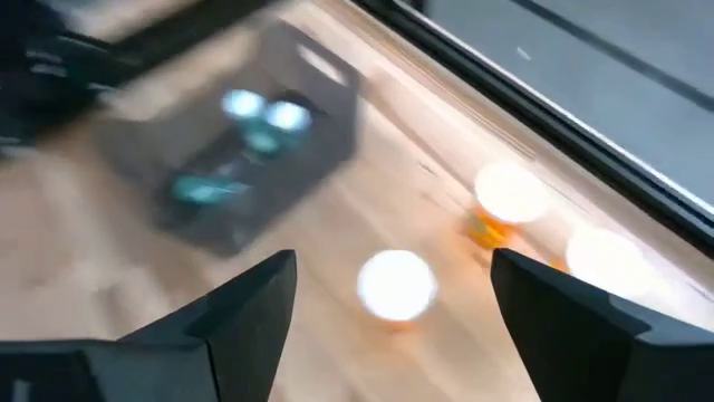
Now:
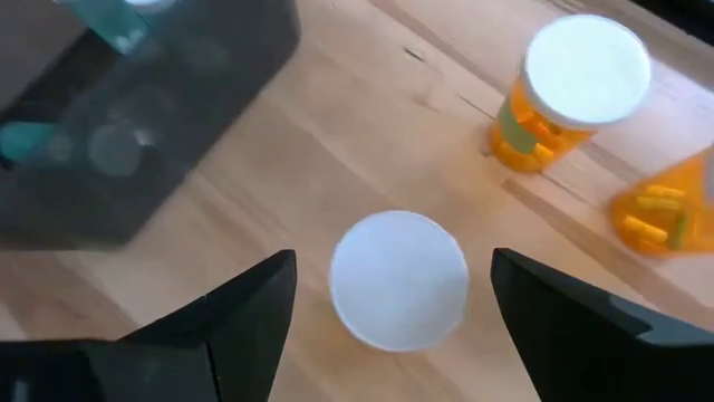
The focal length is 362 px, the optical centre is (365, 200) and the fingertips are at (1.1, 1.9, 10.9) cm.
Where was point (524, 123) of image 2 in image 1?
[480, 217]
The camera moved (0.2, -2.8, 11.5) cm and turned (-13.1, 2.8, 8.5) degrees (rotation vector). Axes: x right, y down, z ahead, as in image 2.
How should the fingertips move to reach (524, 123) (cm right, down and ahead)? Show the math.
Match in image 1: (480, 217)
Lens distortion: small
With the camera's turn undone = (480, 217) rotated by (13.1, -2.8, -8.5) degrees = (458, 118)
Disparity in x = 458 - 524 = -66 px
Pixels from centre = 458 - 365 = 93 px
Depth = (focal length * move right - pixels from centre * move ahead) / disparity = (362 * 0.2 - 93 * 11.5) / (-66) = (72.4 - 1069.5) / (-66) = -997.1 / (-66) = 15.1 cm
Right of the camera = (x - centre x) * depth / focal length = (524 - 365) * 15.1 / 362 = 6.6 cm
Down from the camera = (y - centre y) * depth / focal length = (123 - 200) * 15.1 / 362 = -3.2 cm
From the fingertips = (right, down, depth) - fingertips = (6.6, -3.2, 15.1) - (1.1, 1.9, 10.9) = (5.5, -5.1, 4.2) cm
Is that point where the fingertips would close? no
